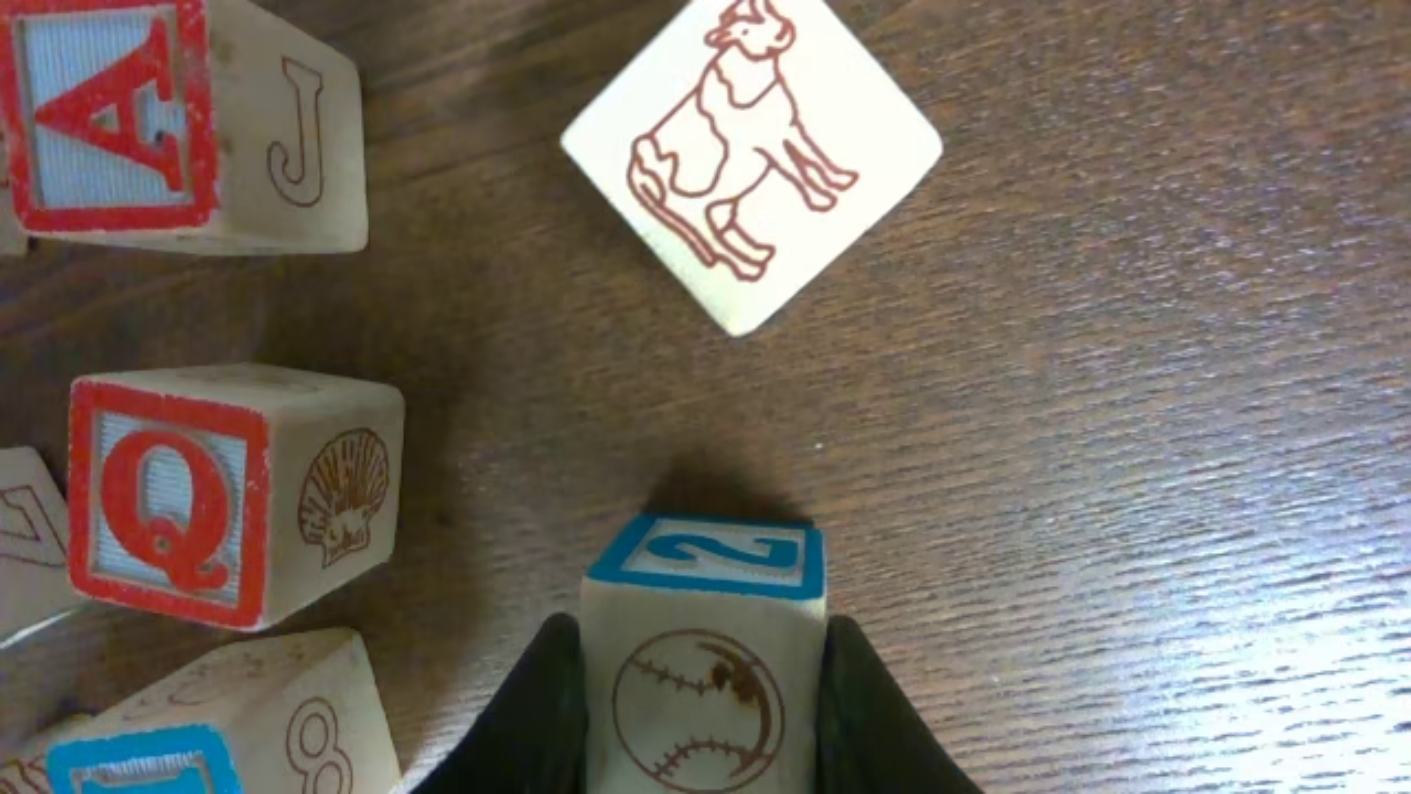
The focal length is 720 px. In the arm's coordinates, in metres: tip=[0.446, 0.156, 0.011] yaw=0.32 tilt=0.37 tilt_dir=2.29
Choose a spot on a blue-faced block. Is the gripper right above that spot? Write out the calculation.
Blue-faced block: pixel (702, 609)
Where the gripper would land: (697, 657)
Offset right in the image: about 0.003 m
Offset up in the image: about 0.013 m
Image right, in the arm's axes = (cos(yaw), sin(yaw)) = (cos(0.32), sin(0.32)) = (0.949, 0.315)
Image up, in the arm's axes = (-sin(yaw), cos(yaw)) = (-0.315, 0.949)
Move = offset right * image right + offset up * image up = 0.003 * (0.949, 0.315) + 0.013 * (-0.315, 0.949) = (-0.001, 0.013) m
Goal = tip + move = (0.446, 0.156) + (-0.001, 0.013) = (0.445, 0.169) m
Length of the move = sqrt((-0.001)^2 + 0.013^2) = 0.013 m
Lined up (within 0.02 m)? 0.013 < 0.02, so yes
